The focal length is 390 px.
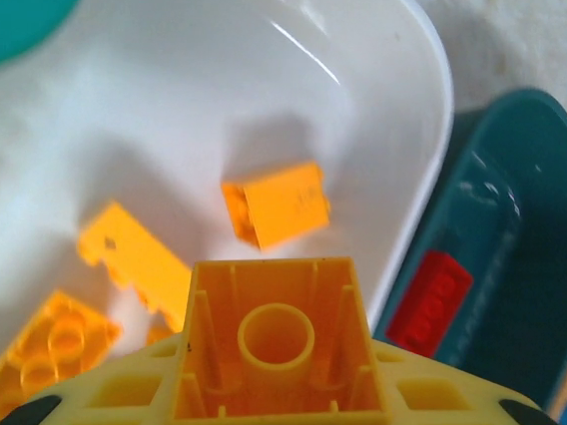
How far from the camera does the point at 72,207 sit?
16.8 centimetres

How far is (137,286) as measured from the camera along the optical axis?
0.509 ft

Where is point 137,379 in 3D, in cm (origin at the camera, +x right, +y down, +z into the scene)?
(-2.5, 2.9, 6.7)

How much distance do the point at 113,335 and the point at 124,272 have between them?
0.031m

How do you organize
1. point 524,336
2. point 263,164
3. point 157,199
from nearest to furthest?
point 157,199 → point 263,164 → point 524,336

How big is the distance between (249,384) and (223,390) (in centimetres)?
1.4

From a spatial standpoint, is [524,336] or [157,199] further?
[524,336]

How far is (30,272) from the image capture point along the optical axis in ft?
0.536

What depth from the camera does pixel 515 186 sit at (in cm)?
28.8

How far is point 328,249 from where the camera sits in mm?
202

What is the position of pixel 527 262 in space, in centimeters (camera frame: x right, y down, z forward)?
(17.9, 3.7, 28.9)

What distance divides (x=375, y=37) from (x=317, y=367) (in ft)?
0.507

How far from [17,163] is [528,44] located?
34.4 cm

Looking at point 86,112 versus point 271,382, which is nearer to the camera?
point 271,382

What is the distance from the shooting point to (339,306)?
0.086 meters

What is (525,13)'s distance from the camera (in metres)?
0.293

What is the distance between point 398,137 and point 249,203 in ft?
0.266

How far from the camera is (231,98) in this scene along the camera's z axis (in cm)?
19.4

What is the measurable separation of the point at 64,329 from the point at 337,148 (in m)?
0.157

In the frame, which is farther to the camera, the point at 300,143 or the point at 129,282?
the point at 300,143

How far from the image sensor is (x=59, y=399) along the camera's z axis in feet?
0.198

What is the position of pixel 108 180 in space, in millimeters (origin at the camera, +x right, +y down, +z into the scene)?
(-78, -15, 174)

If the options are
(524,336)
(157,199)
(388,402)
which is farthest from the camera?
(524,336)
